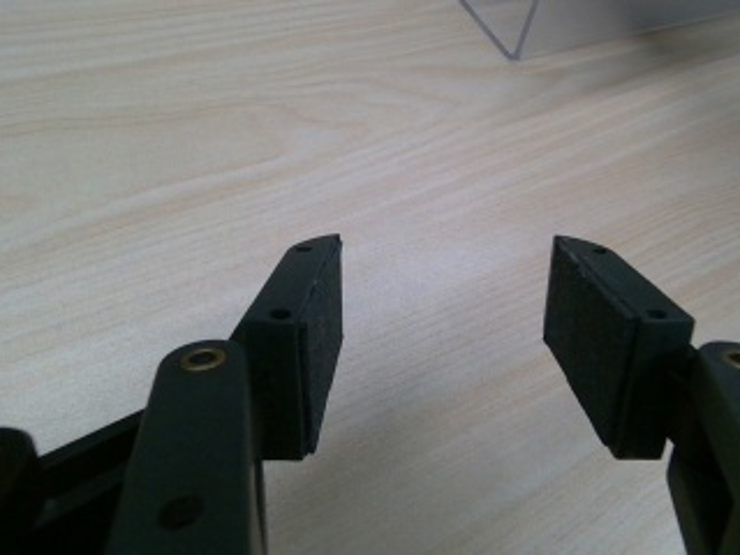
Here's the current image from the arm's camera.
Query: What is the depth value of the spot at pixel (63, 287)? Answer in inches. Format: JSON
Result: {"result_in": 5.6}
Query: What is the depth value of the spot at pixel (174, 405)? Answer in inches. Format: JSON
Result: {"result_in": 2.6}
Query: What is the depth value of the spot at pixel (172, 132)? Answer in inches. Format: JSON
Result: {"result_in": 6.8}
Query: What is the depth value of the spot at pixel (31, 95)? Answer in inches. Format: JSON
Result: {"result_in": 6.9}
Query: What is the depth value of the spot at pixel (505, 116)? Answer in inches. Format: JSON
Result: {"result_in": 7.5}
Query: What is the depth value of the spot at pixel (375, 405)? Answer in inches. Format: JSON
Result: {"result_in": 5.2}
